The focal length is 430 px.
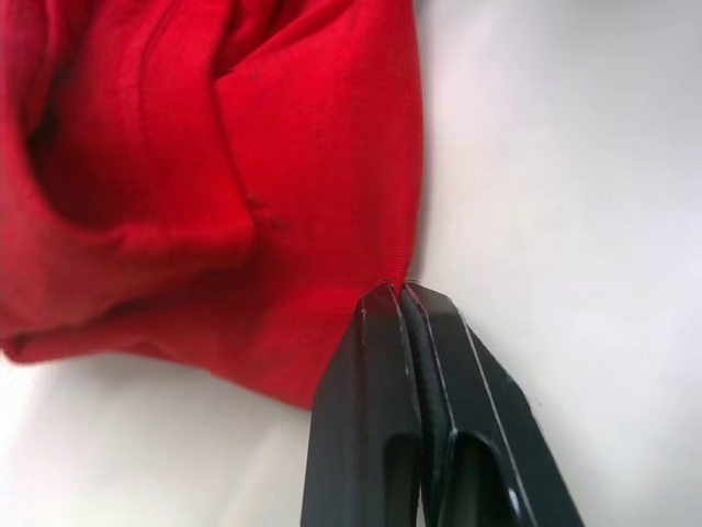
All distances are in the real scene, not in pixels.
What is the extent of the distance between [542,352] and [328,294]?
46 millimetres

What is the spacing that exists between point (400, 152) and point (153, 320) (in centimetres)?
6.7

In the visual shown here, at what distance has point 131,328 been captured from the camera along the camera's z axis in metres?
0.09

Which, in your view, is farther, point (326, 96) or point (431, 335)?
point (326, 96)

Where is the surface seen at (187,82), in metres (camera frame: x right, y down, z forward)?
(-0.040, -0.043, 0.104)

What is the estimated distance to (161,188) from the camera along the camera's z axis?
0.10 metres

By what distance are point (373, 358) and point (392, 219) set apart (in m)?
0.04

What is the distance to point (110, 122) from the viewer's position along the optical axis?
0.329ft

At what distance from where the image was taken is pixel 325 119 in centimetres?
10.1

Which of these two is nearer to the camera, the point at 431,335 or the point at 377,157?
the point at 431,335

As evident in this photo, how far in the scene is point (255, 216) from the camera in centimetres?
10.0

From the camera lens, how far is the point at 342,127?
100mm

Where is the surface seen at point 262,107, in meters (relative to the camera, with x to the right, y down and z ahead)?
(-0.021, -0.038, 0.105)

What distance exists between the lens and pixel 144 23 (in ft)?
0.36

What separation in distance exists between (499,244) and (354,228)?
1.26 inches

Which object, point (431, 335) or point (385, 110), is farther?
point (385, 110)

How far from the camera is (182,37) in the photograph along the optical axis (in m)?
0.11

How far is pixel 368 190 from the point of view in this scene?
0.324 ft

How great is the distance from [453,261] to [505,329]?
1.8cm

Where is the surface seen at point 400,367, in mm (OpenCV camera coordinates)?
(7, 16, 65)
